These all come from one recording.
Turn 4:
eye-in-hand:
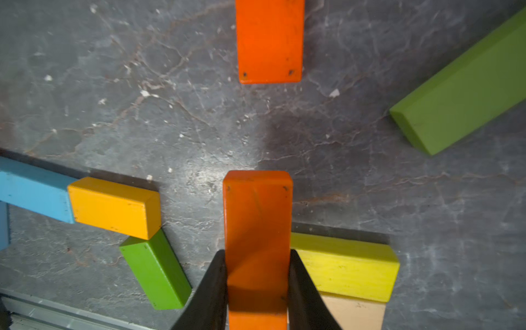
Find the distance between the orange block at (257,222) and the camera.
Approx. 8.6 cm
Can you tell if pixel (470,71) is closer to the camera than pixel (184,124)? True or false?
True
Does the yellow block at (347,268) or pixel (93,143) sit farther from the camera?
Pixel (93,143)
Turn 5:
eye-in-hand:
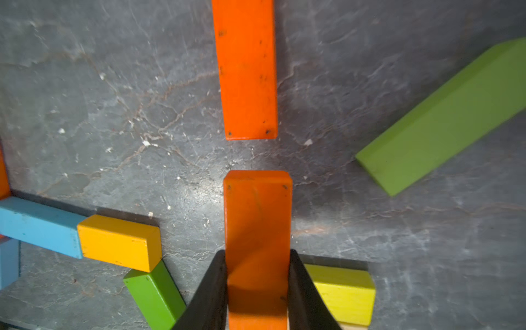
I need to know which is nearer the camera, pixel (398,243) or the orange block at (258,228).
The orange block at (258,228)
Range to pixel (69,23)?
Approx. 11.9 cm
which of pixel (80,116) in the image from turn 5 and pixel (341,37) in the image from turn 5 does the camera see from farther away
Pixel (80,116) in the image from turn 5
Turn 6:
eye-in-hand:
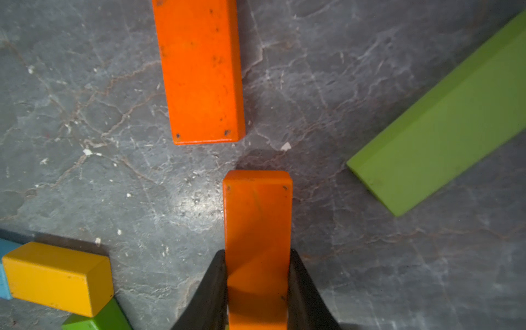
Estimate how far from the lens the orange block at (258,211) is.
Approx. 8.0 cm
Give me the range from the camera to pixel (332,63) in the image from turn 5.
Approx. 10.0 cm
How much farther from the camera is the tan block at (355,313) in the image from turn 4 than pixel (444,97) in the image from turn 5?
3.3 cm
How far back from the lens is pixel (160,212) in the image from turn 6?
Approx. 10.6 cm
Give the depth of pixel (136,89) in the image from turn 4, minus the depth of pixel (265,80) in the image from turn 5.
2.1 cm
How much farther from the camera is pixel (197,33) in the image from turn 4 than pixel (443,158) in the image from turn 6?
3.3 cm
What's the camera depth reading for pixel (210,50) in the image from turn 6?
Approx. 7.0 cm
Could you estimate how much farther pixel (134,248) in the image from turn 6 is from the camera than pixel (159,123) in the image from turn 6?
Approx. 2.0 cm
